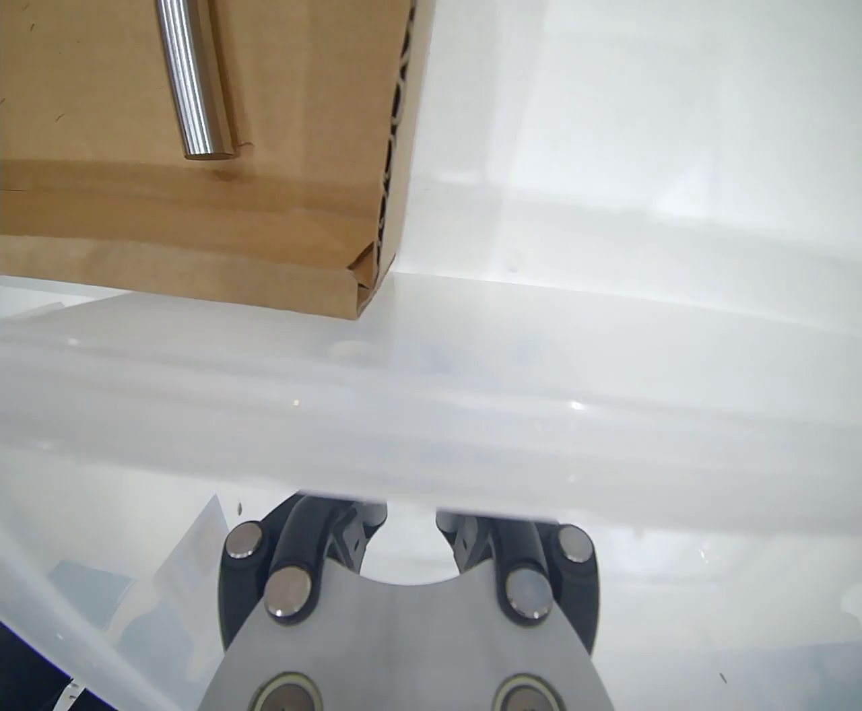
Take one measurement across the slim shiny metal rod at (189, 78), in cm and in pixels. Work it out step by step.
Actual size ≈ 1.2 cm
Edges: (171, 82), (218, 74)
Apparent size = sqrt((218 - 171)^2 + (82 - 74)^2) = 48 px
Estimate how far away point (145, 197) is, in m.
0.104
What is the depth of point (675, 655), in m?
0.232
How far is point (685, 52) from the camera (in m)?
0.087
